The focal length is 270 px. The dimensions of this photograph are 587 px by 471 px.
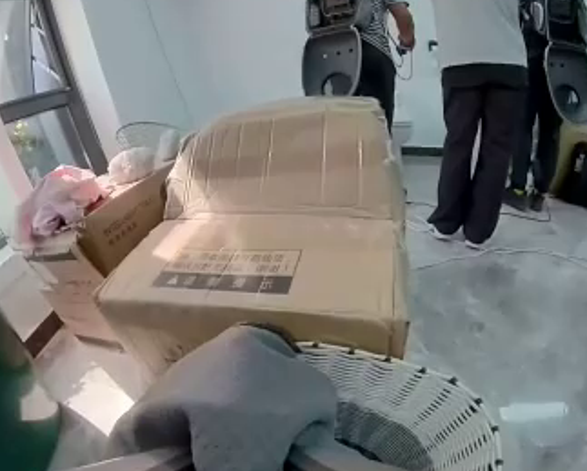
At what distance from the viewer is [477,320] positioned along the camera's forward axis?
865 mm

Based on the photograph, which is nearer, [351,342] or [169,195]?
[351,342]

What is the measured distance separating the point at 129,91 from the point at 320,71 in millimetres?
1202

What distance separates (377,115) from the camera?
2.151ft

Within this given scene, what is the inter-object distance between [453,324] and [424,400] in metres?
0.659

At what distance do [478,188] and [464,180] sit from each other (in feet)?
0.234

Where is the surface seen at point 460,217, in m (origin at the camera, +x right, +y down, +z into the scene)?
(0.789, -0.116, 1.266)

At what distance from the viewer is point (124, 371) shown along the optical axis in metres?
0.766

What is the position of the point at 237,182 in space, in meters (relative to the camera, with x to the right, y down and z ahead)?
(-0.136, -0.133, 0.685)

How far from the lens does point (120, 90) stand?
1545 millimetres

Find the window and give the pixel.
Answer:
(22, 57)

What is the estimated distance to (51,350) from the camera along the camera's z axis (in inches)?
34.51

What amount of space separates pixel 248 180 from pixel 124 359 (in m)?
0.778

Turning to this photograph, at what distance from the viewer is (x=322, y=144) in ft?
2.177

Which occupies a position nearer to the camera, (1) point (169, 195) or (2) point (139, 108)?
(1) point (169, 195)

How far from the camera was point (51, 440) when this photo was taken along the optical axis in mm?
482

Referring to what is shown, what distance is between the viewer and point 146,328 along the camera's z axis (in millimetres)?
434

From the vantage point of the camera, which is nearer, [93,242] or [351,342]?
[351,342]
